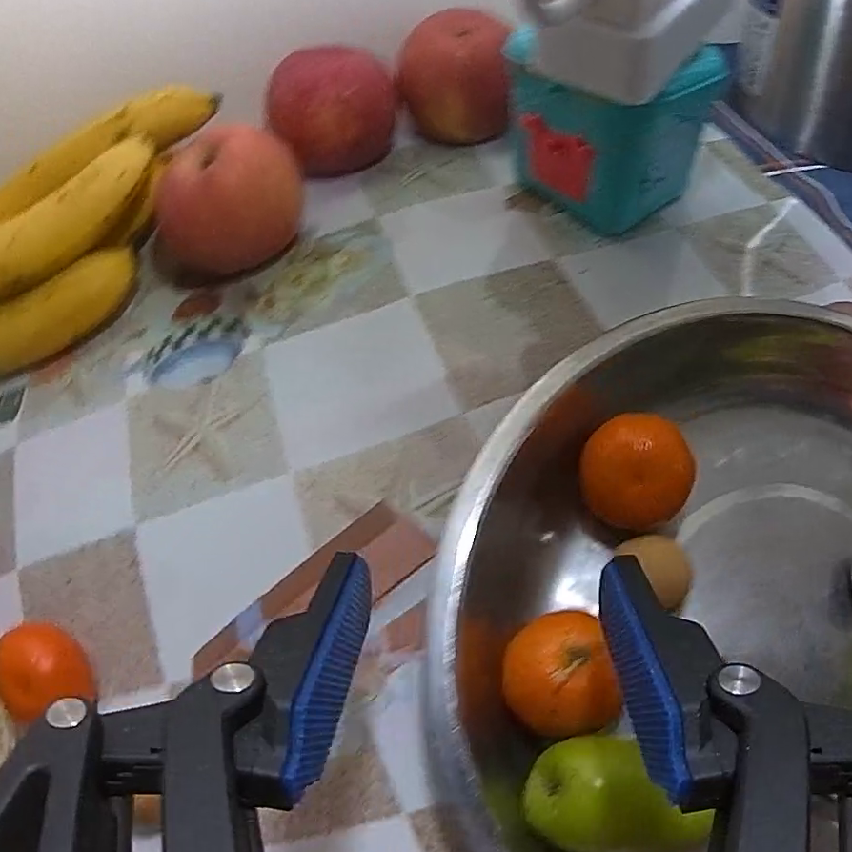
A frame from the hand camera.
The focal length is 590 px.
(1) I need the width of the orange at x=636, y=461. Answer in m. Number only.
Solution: 0.036
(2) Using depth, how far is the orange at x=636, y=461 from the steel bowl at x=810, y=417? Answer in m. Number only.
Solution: 0.091
